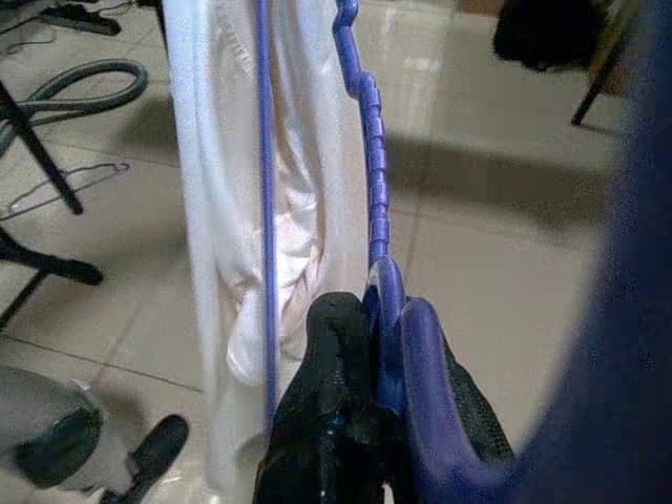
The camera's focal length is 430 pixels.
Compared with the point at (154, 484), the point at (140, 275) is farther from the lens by 20.6 cm.
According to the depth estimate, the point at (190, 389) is 82.0 cm from the camera.
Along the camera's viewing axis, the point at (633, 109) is 5.6 cm out.
